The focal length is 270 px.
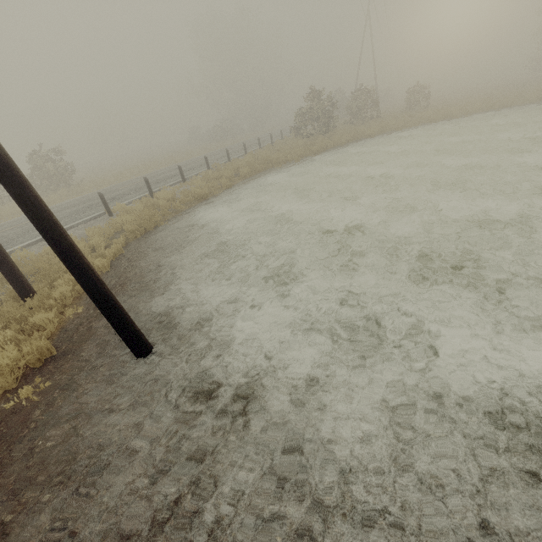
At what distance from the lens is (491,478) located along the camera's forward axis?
2371 mm

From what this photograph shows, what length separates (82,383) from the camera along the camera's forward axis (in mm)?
4035

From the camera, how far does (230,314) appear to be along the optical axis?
493cm

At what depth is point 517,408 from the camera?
283 cm

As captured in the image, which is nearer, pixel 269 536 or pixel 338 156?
pixel 269 536

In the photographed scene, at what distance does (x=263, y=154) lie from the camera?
1845cm

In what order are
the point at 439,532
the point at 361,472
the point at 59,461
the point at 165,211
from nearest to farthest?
the point at 439,532, the point at 361,472, the point at 59,461, the point at 165,211

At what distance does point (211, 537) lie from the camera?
91.4 inches

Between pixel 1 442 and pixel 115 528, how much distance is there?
7.13 feet

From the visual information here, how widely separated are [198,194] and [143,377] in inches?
393

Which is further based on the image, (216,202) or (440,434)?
(216,202)

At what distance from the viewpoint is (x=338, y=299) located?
15.9 feet

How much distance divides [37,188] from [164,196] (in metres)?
17.3

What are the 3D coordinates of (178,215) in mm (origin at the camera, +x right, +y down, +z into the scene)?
(-3783, -2263, 11055)

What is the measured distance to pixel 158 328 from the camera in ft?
16.1

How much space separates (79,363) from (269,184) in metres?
10.9

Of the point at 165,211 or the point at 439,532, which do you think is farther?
the point at 165,211

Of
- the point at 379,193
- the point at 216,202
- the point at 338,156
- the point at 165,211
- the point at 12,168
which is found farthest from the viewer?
the point at 338,156

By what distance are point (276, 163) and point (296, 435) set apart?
16.0 meters

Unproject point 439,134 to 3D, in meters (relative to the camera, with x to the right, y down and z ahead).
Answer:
(10.60, -8.63, 17.09)

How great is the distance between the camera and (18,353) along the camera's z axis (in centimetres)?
412

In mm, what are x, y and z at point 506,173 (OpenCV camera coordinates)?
(7826, -3246, 8992)

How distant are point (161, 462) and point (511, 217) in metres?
8.38
